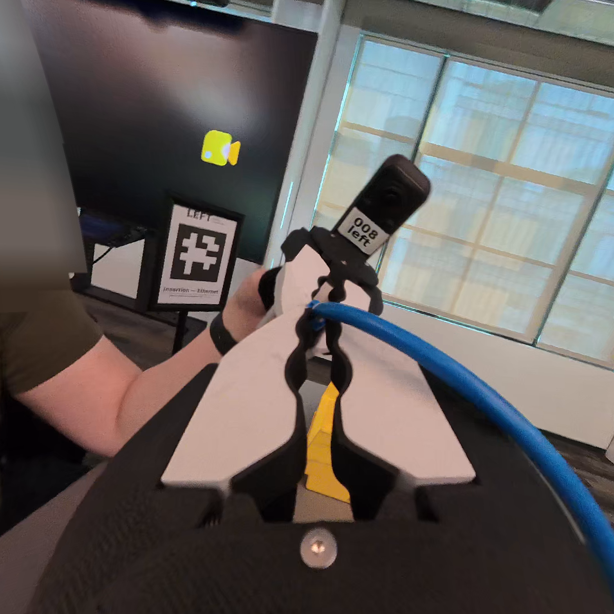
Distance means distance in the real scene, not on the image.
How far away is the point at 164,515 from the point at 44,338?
387 mm

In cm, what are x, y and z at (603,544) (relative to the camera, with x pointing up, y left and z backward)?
(-5.2, -6.5, -6.1)

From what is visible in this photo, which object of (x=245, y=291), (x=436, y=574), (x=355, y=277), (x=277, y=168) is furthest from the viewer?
(x=277, y=168)

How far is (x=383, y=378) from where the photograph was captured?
0.09m

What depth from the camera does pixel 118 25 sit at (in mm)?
1533

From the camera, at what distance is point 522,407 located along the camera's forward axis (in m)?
2.75

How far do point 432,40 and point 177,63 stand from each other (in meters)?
2.19

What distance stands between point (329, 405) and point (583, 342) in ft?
10.46

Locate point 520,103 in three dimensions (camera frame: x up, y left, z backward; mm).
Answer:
(1625, -1730, -2571)

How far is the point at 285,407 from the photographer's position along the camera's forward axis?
79 mm

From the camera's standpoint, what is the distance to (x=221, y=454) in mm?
68

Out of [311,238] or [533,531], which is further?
[311,238]

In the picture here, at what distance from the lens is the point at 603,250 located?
2.57m

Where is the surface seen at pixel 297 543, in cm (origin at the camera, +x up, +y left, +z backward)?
(-3.8, 0.1, -4.9)

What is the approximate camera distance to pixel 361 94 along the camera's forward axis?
2.81 m

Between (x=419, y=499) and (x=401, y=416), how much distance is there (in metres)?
0.02

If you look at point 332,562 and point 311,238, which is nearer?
point 332,562

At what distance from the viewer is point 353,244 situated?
295 millimetres

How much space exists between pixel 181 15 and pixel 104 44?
391 millimetres

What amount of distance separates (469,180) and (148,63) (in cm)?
241.2

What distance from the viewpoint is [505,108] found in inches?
102.25

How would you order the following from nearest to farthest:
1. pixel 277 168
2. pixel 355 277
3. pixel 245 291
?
1. pixel 355 277
2. pixel 245 291
3. pixel 277 168

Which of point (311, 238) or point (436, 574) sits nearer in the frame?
point (436, 574)
